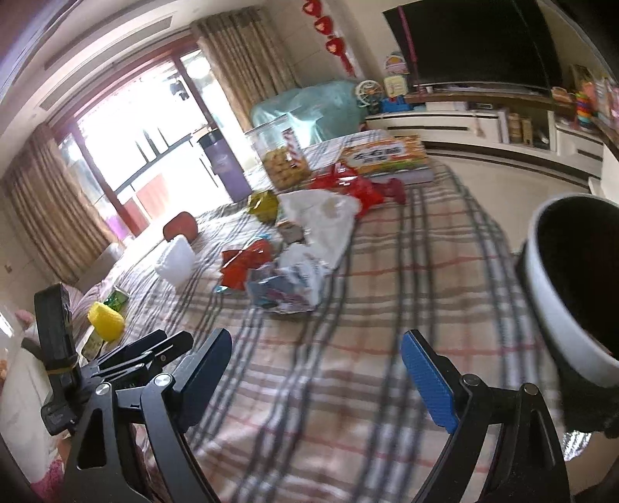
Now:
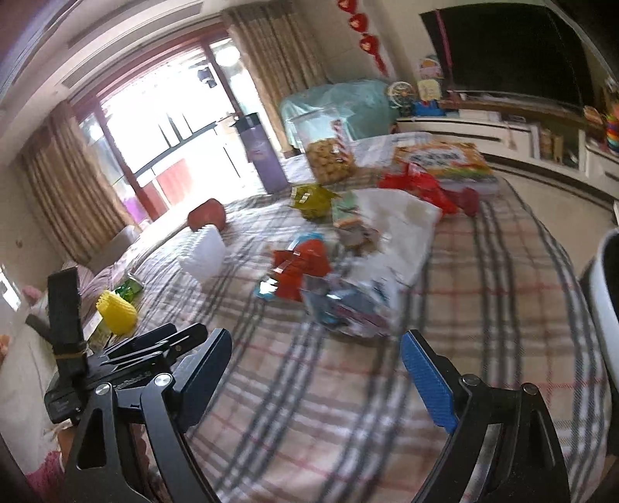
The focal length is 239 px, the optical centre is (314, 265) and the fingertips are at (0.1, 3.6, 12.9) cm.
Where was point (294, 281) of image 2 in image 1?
[239, 274]
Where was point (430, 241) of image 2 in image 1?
[351, 230]
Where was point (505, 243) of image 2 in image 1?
[430, 223]
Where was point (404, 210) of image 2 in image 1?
[320, 206]
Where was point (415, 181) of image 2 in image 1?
[340, 179]
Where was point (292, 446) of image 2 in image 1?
[238, 408]
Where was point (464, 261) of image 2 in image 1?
[382, 244]
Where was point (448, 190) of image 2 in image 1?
[378, 182]
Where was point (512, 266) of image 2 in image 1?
[430, 244]
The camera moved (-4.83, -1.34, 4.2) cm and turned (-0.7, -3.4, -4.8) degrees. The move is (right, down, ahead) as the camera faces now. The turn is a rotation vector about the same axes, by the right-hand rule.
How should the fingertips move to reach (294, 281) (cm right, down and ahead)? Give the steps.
Same point in image 1: (239, 274)
Lens distortion: too large to triangulate
Depth by eye: about 20.7 cm
Right of the camera = (x - centre x) * depth / focal length = (294 - 314) * 20.7 / 239 = -1.7 cm
Down from the camera = (y - centre y) * depth / focal length = (281 - 265) * 20.7 / 239 = 1.4 cm
Offset = (right, down, depth) - fingertips = (-1.7, 1.4, 20.7) - (0.1, 3.6, 12.9) = (-1.8, -2.2, 7.8) cm
Is that point where the fingertips would close? no
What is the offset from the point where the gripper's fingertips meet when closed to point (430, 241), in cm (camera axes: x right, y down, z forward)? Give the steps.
Same point in image 1: (351, 230)
Lens distortion: too large to triangulate
Depth by eye: about 19.5 cm
Right of the camera: about 10.3 cm
Down from the camera: about -2.2 cm
Offset = (right, down, depth) - fingertips = (10.3, -2.2, 19.5) - (0.1, 3.6, 12.9) = (10.2, -5.8, 6.6) cm
Is that point where the fingertips would close? no
